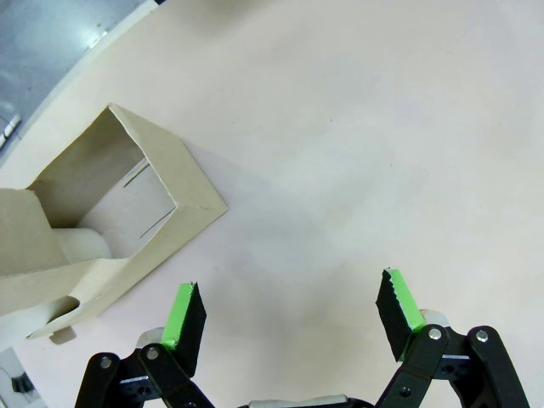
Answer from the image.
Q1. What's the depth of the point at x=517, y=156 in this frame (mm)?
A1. 211 millimeters.

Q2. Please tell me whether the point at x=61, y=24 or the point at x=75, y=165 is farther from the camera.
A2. The point at x=61, y=24.

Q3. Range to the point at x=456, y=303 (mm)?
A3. 214 millimeters.

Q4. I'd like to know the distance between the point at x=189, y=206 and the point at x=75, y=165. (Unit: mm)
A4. 104 millimeters.

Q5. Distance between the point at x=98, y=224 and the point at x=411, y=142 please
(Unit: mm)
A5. 290 millimeters.

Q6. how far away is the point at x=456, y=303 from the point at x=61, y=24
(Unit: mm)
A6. 2371 millimeters.

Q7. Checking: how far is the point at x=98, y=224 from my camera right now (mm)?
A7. 264 millimeters.

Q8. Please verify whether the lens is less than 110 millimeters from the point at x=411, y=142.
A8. No.

